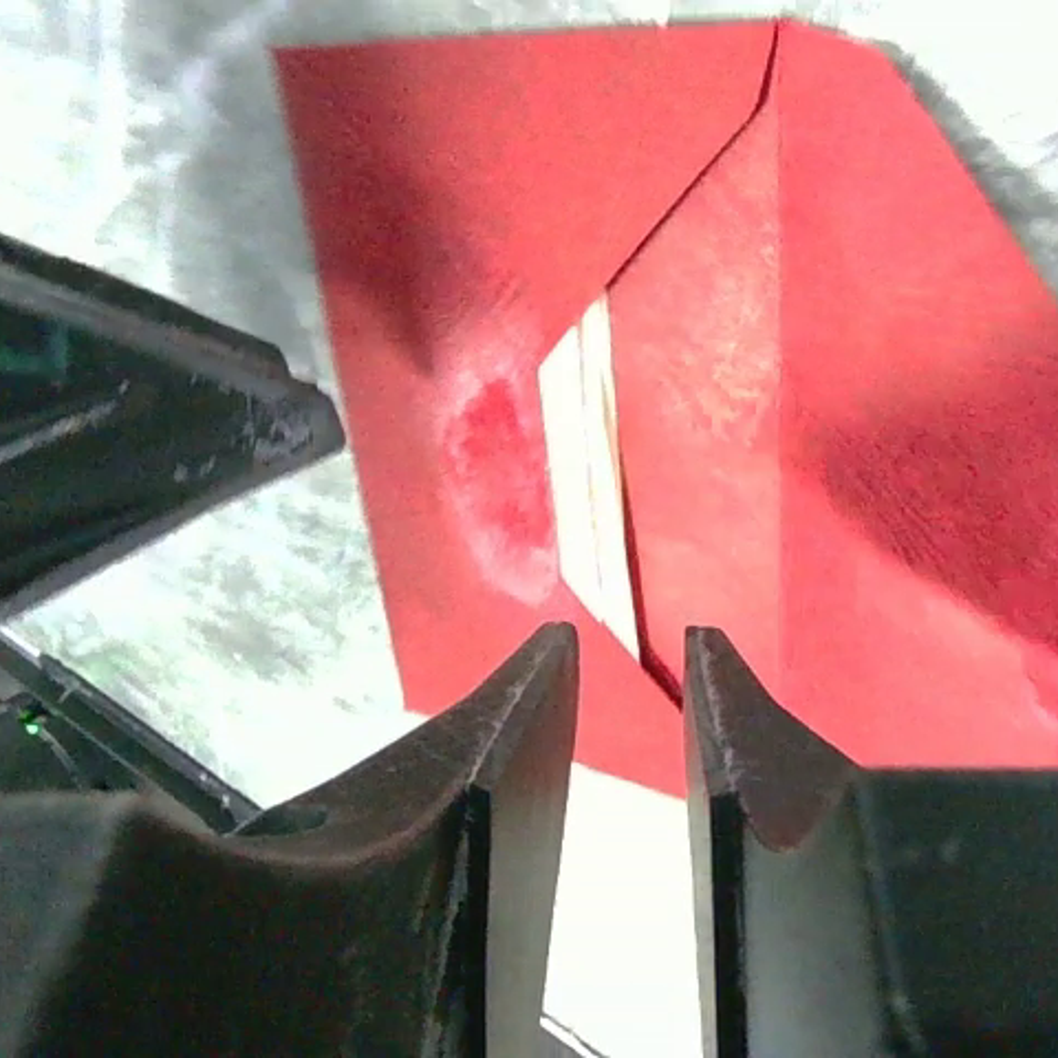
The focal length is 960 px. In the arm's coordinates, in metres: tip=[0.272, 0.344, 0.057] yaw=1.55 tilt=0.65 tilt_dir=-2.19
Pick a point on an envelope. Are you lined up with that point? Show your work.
Envelope: pixel (893, 501)
Spot straight below the gripper: (764, 522)
Gap right in the image ≈ 0.026 m
Gap up in the image ≈ 0.014 m
Image right, in the arm's axes = (cos(yaw), sin(yaw)) = (cos(1.55), sin(1.55)) = (0.021, 1.000)
Image up, in the arm's axes = (-sin(yaw), cos(yaw)) = (-1.000, 0.021)
Move = gap right × image right + gap up × image up = 0.026 × (0.021, 1.000) + 0.014 × (-1.000, 0.021) = (-0.013, 0.026) m
New position = tip + move = (0.272, 0.344) + (-0.013, 0.026) = (0.259, 0.370) m
Distance to move = √((-0.013)² + 0.026²) = 0.029 m
Lined up (within 0.02 m)? 0.029 ≥ 0.02, so no
